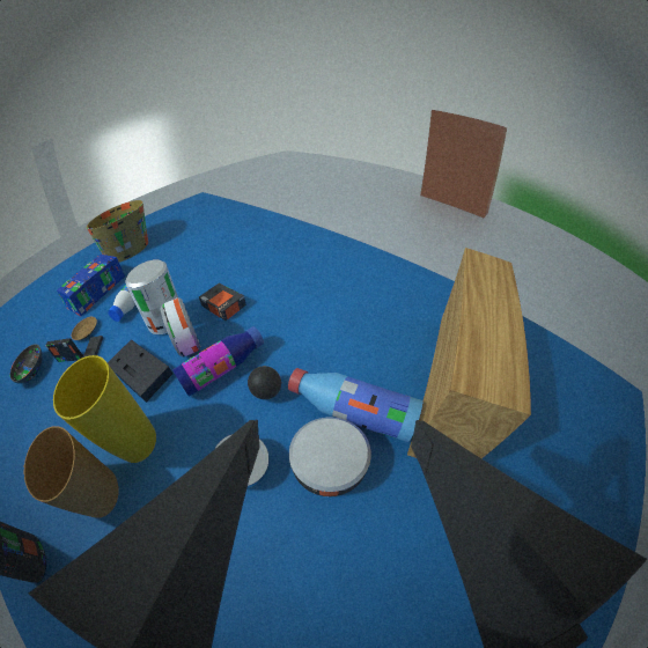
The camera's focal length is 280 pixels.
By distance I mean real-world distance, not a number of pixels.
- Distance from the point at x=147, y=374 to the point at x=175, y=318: 9.6 cm
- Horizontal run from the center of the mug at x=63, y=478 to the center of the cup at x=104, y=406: 9.4 cm
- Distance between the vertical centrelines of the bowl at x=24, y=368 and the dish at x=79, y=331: 15.7 cm
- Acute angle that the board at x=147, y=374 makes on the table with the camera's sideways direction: 27°
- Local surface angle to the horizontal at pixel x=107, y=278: 90°
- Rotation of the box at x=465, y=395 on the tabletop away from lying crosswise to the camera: 65°
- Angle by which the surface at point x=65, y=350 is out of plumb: 0°
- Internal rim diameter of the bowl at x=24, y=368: 9.3 cm
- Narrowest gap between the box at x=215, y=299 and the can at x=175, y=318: 4.6 cm
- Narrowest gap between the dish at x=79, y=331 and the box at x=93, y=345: 1.1 cm
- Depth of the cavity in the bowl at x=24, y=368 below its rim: 2.3 cm
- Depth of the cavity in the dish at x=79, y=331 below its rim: 0.8 cm
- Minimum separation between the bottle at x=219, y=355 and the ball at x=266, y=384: 3.2 cm
